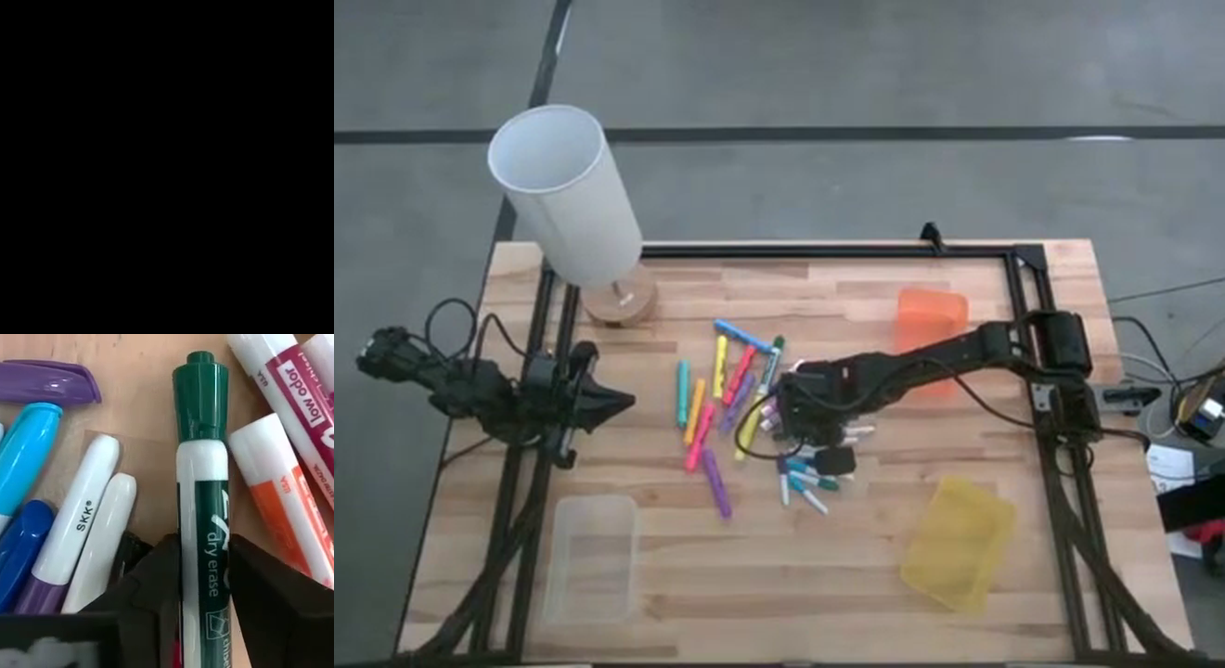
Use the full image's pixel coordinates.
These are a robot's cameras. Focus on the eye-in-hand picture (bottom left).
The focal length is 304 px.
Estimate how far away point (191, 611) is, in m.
0.094
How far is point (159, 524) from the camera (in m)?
0.103
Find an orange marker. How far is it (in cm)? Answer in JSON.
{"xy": [292, 510], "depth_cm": 9.5}
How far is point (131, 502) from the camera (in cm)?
9.8
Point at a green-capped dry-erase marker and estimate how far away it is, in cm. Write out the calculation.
Pixel: (201, 501)
Endpoints: (178, 509), (229, 509)
Size in the image = 229 - 178 = 51 px
Actual size ≈ 1.6 cm
Distance from the camera = focal length × actual size / size in the image = 304 × 1.6 / 51 = 9.5 cm
